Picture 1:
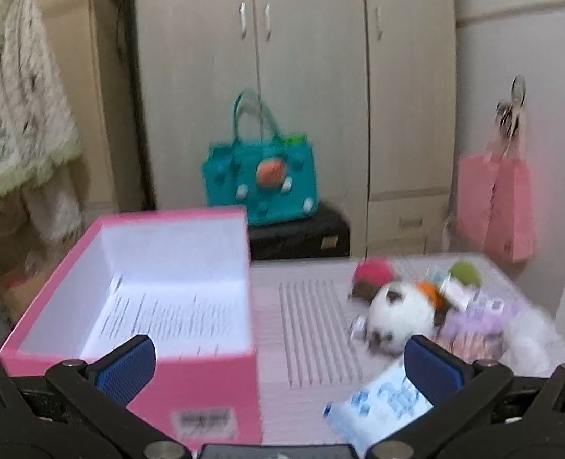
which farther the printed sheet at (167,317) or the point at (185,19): The point at (185,19).
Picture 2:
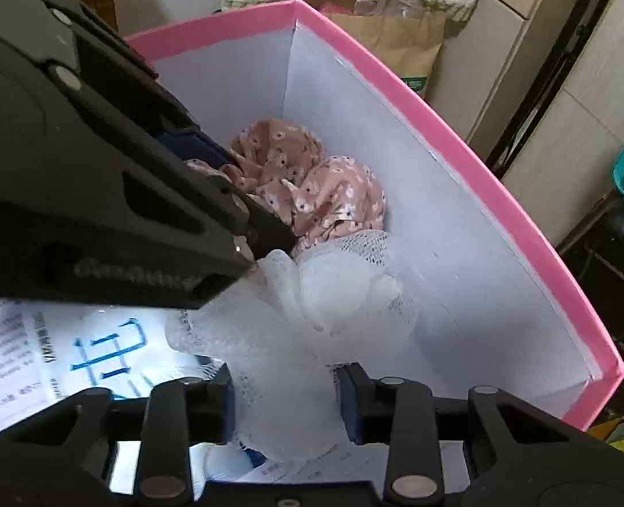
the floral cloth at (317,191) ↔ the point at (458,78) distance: 39.5 inches.
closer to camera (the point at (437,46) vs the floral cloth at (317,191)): The floral cloth at (317,191).
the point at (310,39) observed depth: 7.2 inches.
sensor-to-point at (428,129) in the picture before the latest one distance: 48.7 inches.
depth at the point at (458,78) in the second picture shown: 39.0 inches.
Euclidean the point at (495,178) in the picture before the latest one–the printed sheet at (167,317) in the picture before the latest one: 37.1 inches.
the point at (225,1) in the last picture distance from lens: 26.7 inches.
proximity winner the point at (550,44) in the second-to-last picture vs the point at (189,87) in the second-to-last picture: The point at (550,44) in the second-to-last picture.
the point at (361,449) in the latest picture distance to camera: 7.0 inches.
